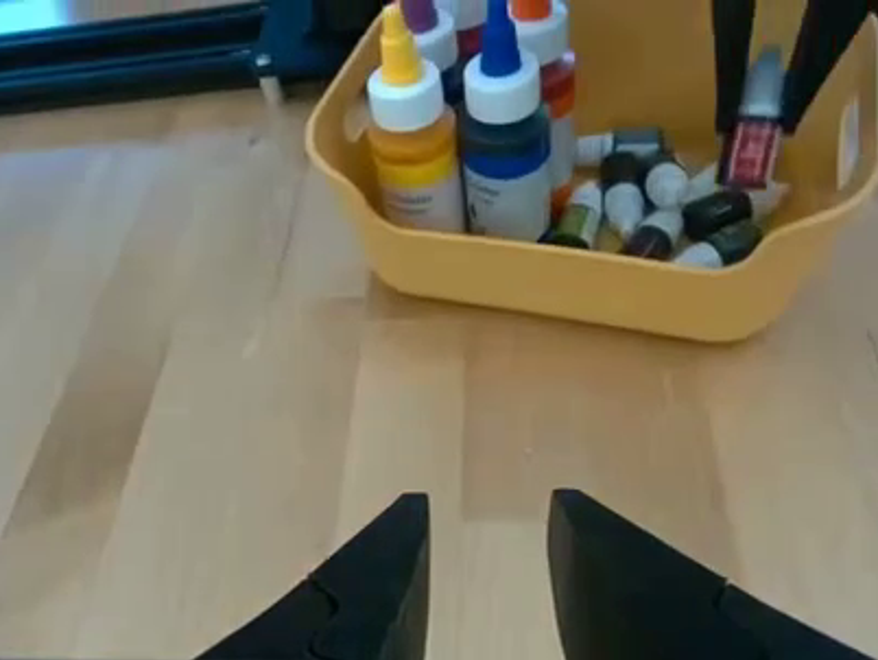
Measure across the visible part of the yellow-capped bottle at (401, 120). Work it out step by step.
True span ≈ 3.1 cm
Opposite edges: (372, 123), (453, 115)
Apparent span = √((453 − 372)² + (123 − 115)²) = 81 px
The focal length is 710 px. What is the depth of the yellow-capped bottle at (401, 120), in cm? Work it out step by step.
Depth = focal length × true span ÷ apparent span = 710 × 3.1 ÷ 81 = 27.2 cm
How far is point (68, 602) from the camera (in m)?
0.268
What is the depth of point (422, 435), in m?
0.288
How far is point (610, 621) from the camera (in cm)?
7.9
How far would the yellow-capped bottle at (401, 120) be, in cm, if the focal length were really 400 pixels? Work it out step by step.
Depth = focal length × true span ÷ apparent span = 400 × 3.1 ÷ 81 = 15.3 cm
